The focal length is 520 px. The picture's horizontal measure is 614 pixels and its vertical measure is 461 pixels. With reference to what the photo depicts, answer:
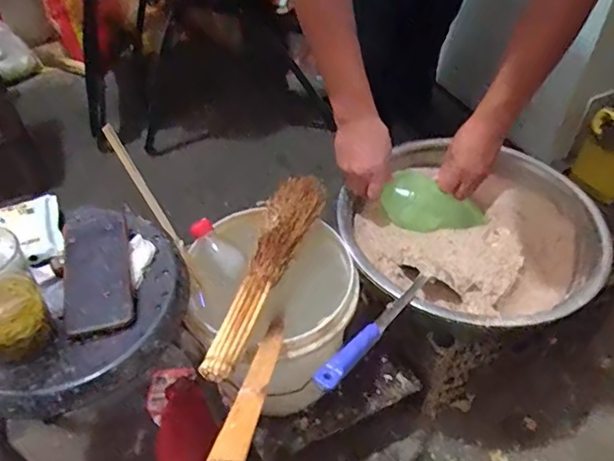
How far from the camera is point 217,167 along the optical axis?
5.251 ft

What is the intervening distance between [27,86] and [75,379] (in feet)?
4.763

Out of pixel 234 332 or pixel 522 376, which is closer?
pixel 234 332

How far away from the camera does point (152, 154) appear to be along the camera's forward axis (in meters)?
1.481

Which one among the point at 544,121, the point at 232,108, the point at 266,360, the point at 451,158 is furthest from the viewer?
the point at 232,108

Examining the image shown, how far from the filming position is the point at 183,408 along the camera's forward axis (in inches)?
31.20

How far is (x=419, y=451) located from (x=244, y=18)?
4.437 feet

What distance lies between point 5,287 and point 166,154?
99.8 centimetres

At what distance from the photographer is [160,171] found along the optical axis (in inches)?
59.46

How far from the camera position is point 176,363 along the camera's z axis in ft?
3.550

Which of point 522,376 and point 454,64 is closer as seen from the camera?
point 522,376

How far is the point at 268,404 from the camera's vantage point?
33.40 inches

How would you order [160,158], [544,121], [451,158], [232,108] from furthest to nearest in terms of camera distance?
1. [232,108]
2. [160,158]
3. [544,121]
4. [451,158]

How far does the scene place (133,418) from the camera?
1007 mm

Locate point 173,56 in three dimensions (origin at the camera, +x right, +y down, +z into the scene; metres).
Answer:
(-0.408, -0.529, 1.589)

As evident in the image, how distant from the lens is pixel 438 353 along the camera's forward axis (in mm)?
829

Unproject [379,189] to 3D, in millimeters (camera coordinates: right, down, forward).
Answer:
(114, -64, 820)

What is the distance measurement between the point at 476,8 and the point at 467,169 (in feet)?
2.354

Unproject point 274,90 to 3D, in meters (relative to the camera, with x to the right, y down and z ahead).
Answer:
(-0.118, -0.505, 1.895)

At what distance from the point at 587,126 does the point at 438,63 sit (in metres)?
0.415

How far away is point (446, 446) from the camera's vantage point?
3.169ft

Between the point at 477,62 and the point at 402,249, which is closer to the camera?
the point at 402,249

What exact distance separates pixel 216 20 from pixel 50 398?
1.357 m
